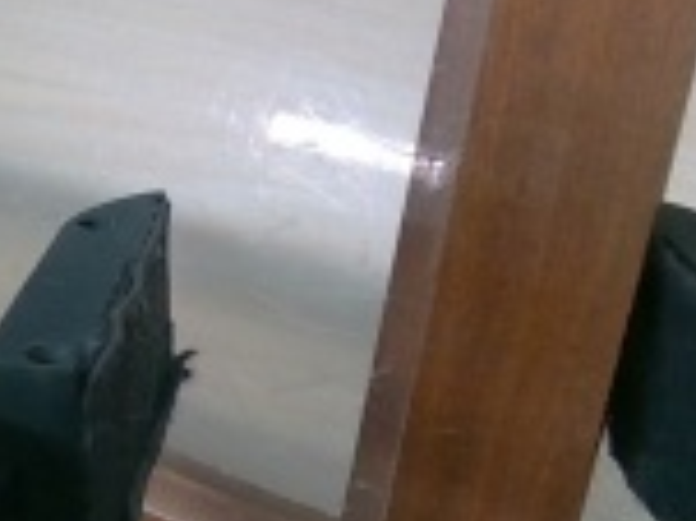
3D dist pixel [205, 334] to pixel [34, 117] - 7.3 centimetres
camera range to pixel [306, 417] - 18.1 centimetres
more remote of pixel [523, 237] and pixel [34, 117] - Pixel [34, 117]
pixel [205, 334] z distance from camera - 19.3 centimetres
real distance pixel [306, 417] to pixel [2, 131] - 10.2 centimetres
